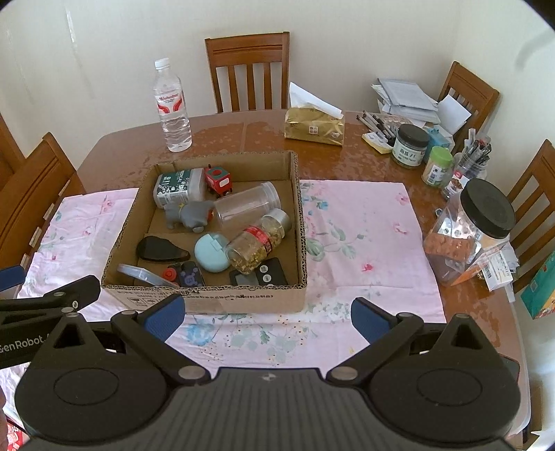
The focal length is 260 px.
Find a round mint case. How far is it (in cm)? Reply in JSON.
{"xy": [211, 257], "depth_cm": 33.5}
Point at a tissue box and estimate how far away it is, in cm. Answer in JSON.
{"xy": [305, 124], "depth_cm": 51.0}
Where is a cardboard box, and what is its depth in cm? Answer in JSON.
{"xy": [249, 169], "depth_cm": 43.4}
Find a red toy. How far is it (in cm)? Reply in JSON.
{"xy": [218, 179], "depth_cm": 38.8}
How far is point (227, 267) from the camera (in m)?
0.337
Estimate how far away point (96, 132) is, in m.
1.243
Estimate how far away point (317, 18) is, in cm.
84.4
